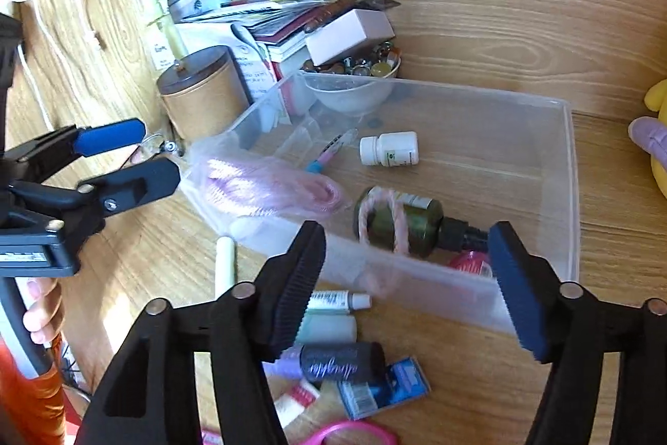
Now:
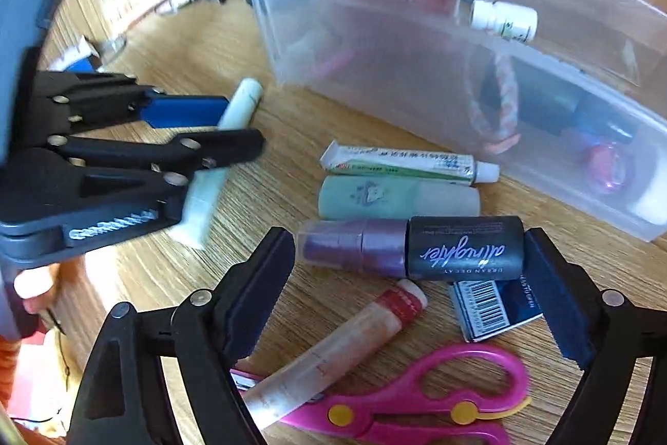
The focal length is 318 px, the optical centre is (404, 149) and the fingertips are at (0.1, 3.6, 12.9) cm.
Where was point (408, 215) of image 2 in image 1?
[303, 343]
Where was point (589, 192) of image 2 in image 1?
[459, 301]
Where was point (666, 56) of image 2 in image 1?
[551, 140]
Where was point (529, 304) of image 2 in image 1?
[400, 392]
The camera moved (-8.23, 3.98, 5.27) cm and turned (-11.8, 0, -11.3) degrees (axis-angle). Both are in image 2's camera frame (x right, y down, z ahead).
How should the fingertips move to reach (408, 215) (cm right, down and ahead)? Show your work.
Same point in image 1: (303, 343)
Lens distortion: too large to triangulate
Depth ≈ 13.1 cm
Right of the camera = (x - centre x) * depth / focal length = (408 - 404) * 13.1 / 318 = 0.2 cm
Down from the camera = (y - centre y) * depth / focal length = (215 - 149) * 13.1 / 318 = 2.7 cm
From the fingertips = (right, down, depth) - fingertips = (0.2, 2.7, 13.1) - (0.1, 3.6, 12.9) = (0.1, -0.9, 0.2) cm
Between the fingers? yes
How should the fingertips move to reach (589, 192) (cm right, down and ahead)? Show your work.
Same point in image 1: (459, 301)
Lens distortion: too large to triangulate
Depth ≈ 13.5 cm
Right of the camera ≈ 9.0 cm
Down from the camera ≈ 2.1 cm
From the fingertips = (right, down, depth) - fingertips = (9.0, 2.1, 13.5) - (0.1, 3.6, 12.9) = (8.9, -1.5, 0.6) cm
Between the fingers? no
